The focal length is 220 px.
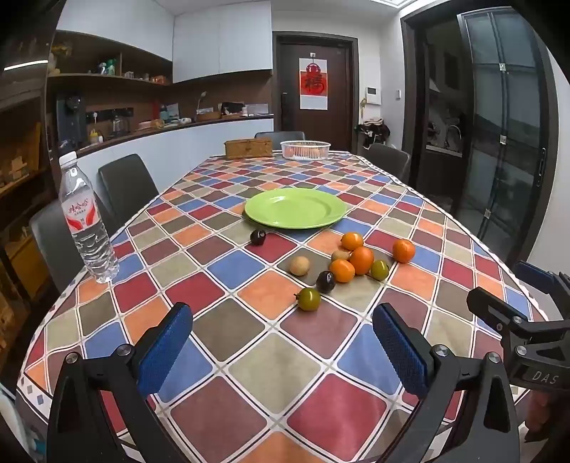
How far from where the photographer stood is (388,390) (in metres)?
0.155

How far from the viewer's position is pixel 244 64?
5.065 feet

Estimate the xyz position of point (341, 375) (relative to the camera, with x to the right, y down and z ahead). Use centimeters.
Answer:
(5.7, 12.8, 17.7)

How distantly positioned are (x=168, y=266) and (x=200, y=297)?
0.340ft

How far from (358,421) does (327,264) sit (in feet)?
0.752

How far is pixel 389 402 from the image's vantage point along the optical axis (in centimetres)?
14.4

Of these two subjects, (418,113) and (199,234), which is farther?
(418,113)

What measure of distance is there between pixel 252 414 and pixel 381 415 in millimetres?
114

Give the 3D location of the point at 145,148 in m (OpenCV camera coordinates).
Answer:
(-0.946, -0.649, 1.196)

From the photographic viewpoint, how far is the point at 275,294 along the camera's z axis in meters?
0.277

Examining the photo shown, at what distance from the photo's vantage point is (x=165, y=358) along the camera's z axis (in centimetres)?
7.3

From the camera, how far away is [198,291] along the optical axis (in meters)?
0.279

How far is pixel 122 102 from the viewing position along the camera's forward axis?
1.226 metres

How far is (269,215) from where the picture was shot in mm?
465

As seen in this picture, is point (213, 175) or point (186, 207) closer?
point (186, 207)

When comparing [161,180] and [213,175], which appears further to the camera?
[161,180]

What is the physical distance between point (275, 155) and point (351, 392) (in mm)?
1143

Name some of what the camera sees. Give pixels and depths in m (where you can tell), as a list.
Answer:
- white basket (305, 150): 1.004 m
- counter (178, 138): 1.676 m
- bare green plate (295, 208): 0.495 m
- woven box (248, 148): 1.076 m
- water bottle (87, 220)
